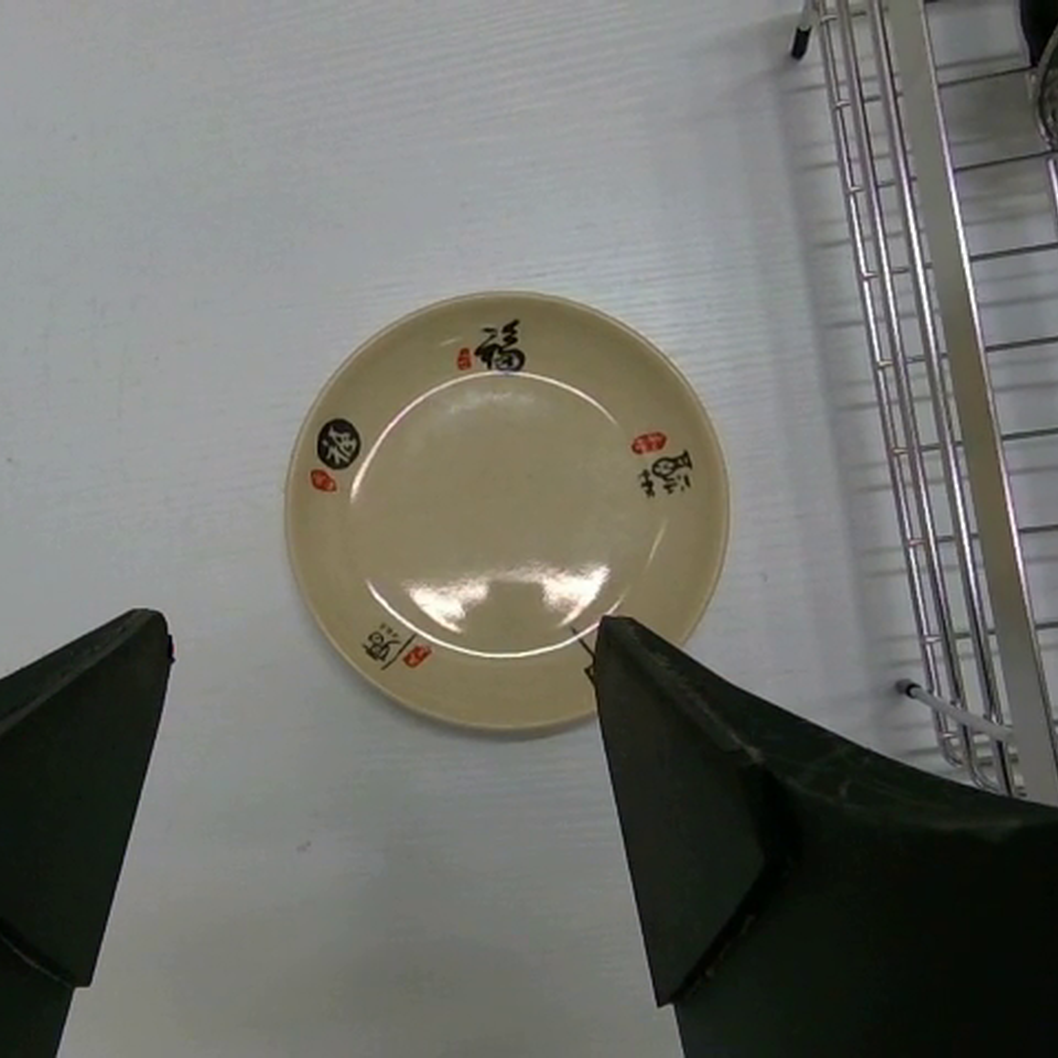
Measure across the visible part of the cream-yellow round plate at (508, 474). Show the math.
Real size ≈ 15.2 cm
Opposite edges: (333, 644), (675, 369)
Apparent size = √((675 - 333)² + (644 - 369)²) = 439 px
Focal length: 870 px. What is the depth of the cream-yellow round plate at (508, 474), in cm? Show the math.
Distance = focal length · real size / apparent size = 870 · 15.2 / 439 = 30.1 cm
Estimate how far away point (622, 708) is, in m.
0.128
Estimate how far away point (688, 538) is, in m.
0.296
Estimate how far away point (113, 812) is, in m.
0.126
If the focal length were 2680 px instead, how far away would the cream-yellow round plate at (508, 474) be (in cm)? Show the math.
Distance = focal length · real size / apparent size = 2680 · 15.2 / 439 = 92.8 cm
